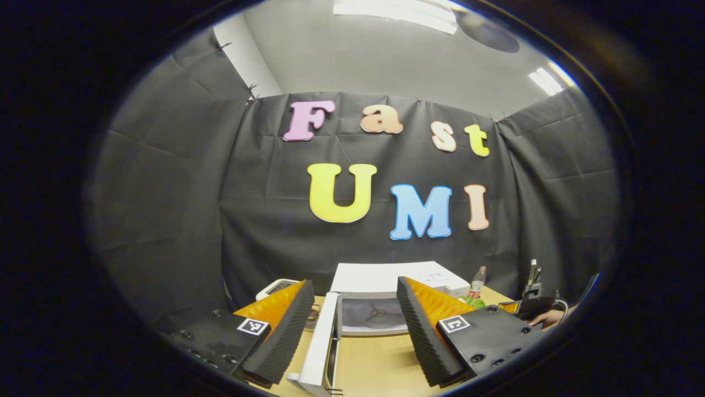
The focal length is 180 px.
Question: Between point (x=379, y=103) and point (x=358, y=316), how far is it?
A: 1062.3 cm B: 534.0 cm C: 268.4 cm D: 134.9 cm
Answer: D

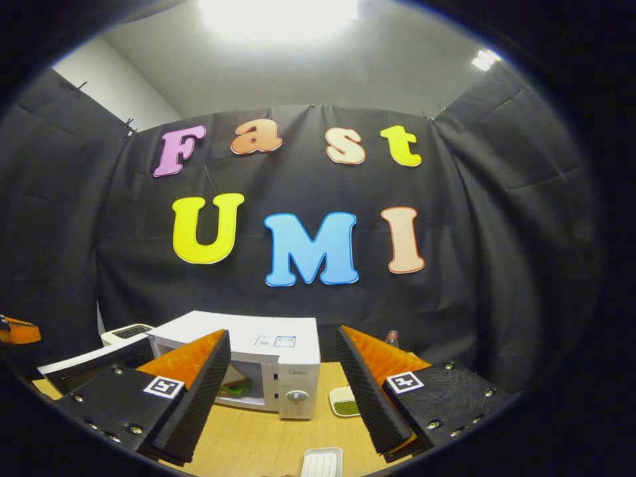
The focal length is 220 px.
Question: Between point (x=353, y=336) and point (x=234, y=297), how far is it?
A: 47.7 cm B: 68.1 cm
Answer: B

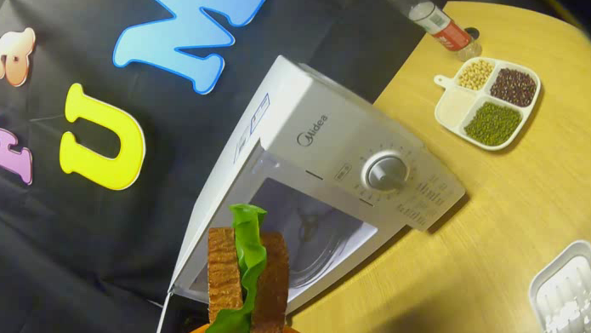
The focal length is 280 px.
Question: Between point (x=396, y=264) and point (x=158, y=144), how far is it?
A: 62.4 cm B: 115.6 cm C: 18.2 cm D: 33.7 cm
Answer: A

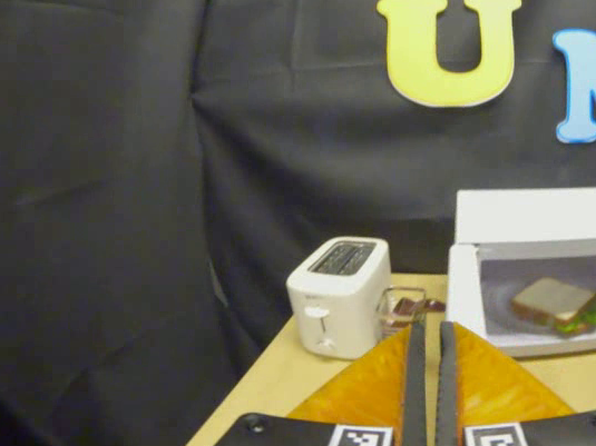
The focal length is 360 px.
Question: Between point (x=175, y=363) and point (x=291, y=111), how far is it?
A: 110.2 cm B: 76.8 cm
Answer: B

